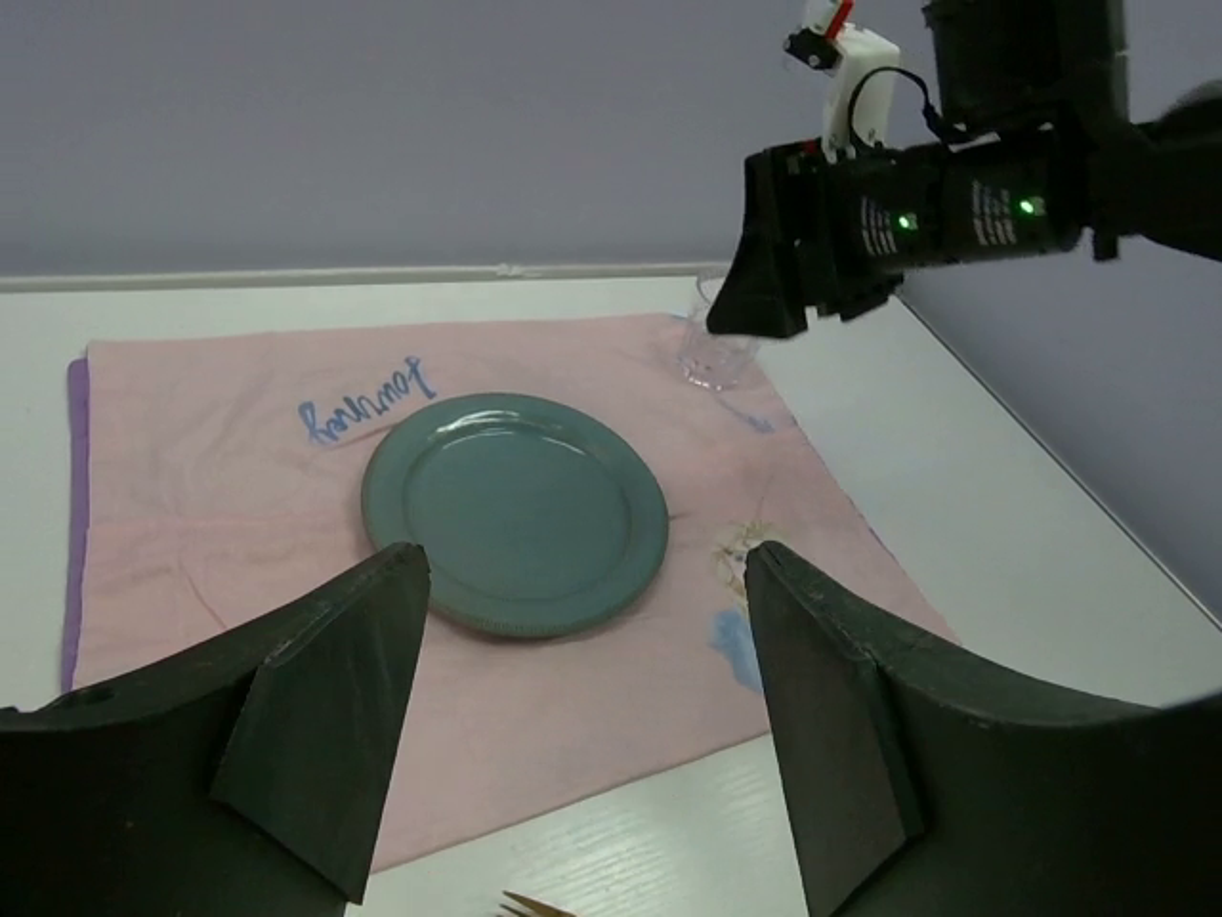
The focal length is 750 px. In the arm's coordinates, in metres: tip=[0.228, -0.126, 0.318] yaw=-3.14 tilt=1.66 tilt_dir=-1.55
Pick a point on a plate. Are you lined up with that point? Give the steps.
Plate: pixel (537, 516)
Spot straight below the gripper: below the image
Offset right in the image: about 0.022 m
Offset up in the image: about 0.262 m
Image right, in the arm's axes = (cos(yaw), sin(yaw)) = (cos(-3.14), sin(-3.14)) = (-1.000, -0.002)
Image up, in the arm's axes = (-sin(yaw), cos(yaw)) = (0.002, -1.000)
Move = offset right * image right + offset up * image up = 0.022 * (-1.000, -0.002) + 0.262 * (0.002, -1.000) = (-0.021, -0.262) m
Goal = tip + move = (0.228, -0.126) + (-0.021, -0.262) = (0.207, -0.388) m
Length of the move = sqrt((-0.021)^2 + (-0.262)^2) = 0.263 m
Lined up (within 0.02 m)? 0.263 >= 0.02, so no
